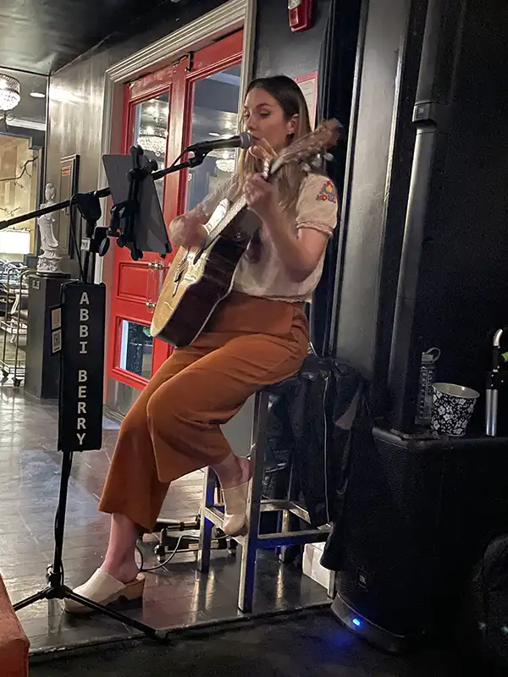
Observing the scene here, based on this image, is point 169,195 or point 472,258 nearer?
point 472,258

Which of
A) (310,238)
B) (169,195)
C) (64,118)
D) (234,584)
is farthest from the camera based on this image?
(64,118)

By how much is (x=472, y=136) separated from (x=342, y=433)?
2.98 feet

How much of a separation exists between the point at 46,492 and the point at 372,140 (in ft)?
6.38

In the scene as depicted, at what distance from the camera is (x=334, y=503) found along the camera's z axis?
208 centimetres

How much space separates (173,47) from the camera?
3.68 metres

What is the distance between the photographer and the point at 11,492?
2.90 m

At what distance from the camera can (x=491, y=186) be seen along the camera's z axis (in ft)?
6.38

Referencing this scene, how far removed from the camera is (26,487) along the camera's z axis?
2980mm

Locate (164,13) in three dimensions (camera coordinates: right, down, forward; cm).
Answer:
(-49, -178, 379)

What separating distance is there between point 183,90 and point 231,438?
1.99 meters

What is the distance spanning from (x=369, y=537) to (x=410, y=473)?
10.0 inches

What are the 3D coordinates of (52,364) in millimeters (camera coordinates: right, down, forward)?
(-1392, 178, 4781)

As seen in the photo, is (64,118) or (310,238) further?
(64,118)

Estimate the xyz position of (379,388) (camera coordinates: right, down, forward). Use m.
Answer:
(0.36, 0.14, 2.01)

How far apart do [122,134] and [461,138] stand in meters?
3.08

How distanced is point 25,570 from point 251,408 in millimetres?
1052

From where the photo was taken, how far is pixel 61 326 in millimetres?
1733

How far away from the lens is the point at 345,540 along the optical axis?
2.06m

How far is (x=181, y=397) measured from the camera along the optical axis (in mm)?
1817

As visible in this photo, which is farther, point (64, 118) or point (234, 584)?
point (64, 118)

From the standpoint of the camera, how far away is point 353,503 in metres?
2.02

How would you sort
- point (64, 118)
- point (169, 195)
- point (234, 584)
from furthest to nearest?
point (64, 118)
point (169, 195)
point (234, 584)
